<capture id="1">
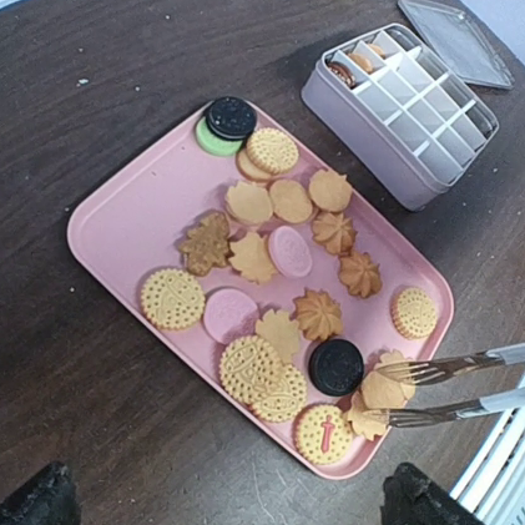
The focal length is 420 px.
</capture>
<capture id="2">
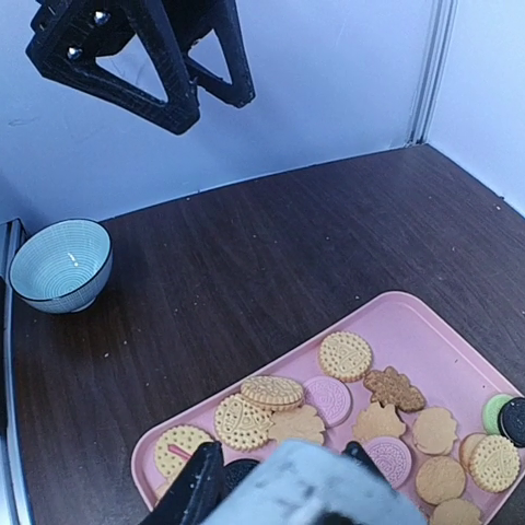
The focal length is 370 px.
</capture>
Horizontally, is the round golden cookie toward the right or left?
right
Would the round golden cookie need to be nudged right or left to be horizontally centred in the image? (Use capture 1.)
right
